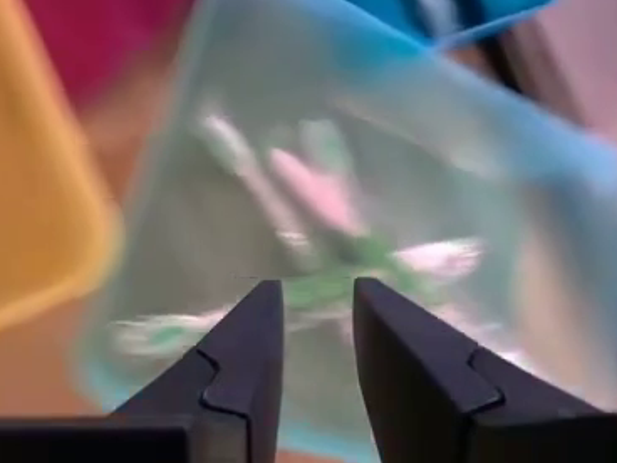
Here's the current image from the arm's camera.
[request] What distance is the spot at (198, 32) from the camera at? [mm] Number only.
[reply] 209
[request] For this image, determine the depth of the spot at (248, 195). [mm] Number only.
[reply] 267
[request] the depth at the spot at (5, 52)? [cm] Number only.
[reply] 22.5
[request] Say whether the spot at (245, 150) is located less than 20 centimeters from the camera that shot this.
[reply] no
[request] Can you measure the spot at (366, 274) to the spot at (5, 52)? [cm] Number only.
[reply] 19.4
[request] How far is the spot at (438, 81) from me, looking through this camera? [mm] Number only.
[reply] 271
